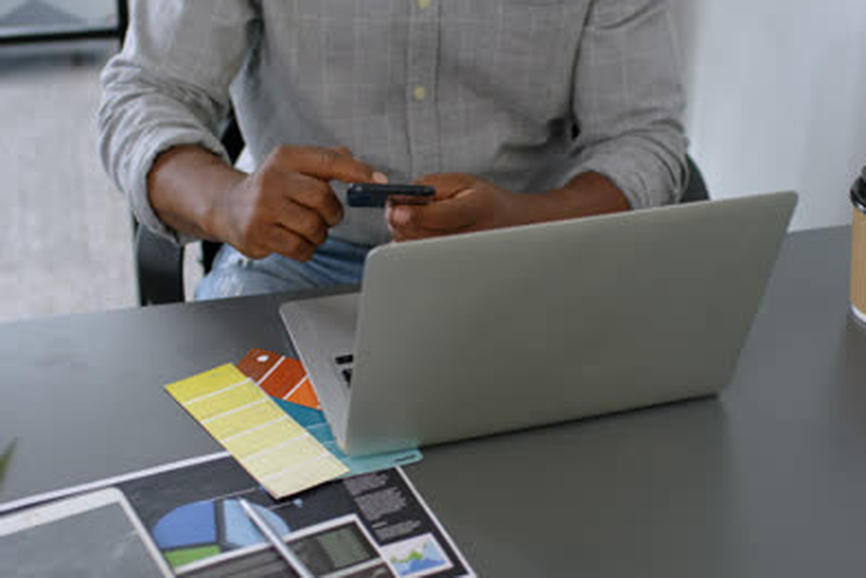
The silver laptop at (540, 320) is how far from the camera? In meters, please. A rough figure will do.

1.4 meters.

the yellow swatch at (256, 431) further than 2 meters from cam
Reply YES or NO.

NO.

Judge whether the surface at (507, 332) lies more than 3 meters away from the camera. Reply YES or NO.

NO.

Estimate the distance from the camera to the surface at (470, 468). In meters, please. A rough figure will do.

1.4 meters.

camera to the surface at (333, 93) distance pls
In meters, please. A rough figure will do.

1.8 meters.

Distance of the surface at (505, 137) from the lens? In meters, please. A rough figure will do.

1.9 meters.

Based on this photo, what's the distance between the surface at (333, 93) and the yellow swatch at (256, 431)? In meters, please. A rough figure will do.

0.5 meters.

